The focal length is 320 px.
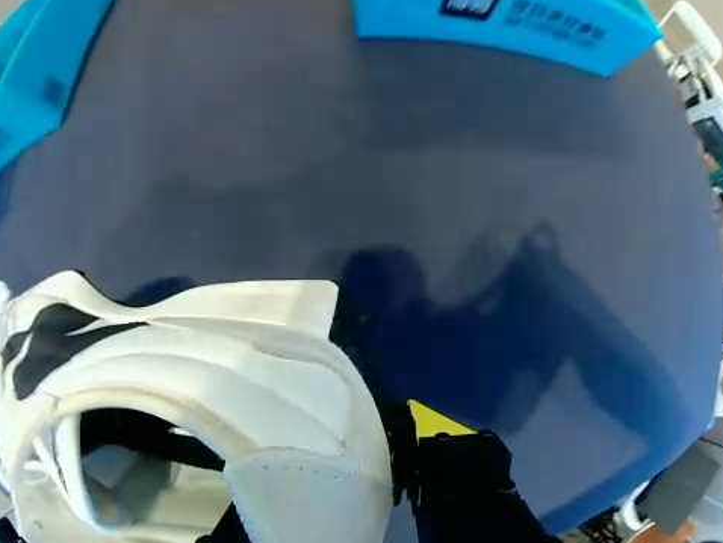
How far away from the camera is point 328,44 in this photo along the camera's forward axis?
0.901ft

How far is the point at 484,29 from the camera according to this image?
0.254 metres

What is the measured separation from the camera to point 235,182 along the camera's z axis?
26.2cm

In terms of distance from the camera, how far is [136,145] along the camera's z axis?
0.842 ft

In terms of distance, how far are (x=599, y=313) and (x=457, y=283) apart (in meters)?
0.182

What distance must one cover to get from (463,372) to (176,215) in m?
0.300

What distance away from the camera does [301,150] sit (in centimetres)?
26.7

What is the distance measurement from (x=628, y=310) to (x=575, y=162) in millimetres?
189

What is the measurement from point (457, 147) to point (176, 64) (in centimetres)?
32.9

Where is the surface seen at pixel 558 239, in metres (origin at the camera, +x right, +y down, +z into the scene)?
(0.200, -0.035, 0.279)

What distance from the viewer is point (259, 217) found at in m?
0.262

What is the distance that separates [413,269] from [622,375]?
302mm

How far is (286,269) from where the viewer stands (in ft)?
0.855

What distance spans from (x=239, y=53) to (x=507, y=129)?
11.66 inches

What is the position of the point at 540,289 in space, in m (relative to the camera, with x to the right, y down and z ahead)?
(0.173, 0.016, 0.274)

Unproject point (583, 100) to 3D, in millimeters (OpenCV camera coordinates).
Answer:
(280, -227, 294)

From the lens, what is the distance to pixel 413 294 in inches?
10.48

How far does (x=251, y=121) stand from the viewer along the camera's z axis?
0.265m
